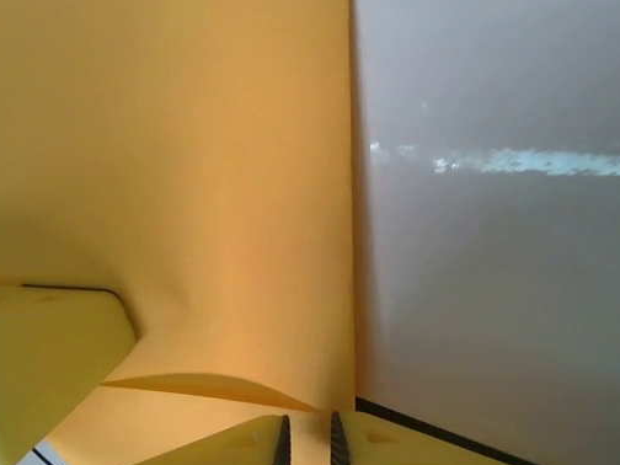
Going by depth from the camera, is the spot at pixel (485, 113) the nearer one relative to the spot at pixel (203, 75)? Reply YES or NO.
YES
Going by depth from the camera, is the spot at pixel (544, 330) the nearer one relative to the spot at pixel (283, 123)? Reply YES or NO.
YES
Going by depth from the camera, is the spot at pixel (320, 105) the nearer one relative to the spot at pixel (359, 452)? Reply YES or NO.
NO
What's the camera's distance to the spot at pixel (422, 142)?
8.3 cm
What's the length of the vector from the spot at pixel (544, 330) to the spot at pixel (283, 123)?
5.9 cm
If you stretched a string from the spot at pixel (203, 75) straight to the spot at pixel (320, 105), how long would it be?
2.8 cm
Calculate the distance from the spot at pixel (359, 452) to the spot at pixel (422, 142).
5.1 cm
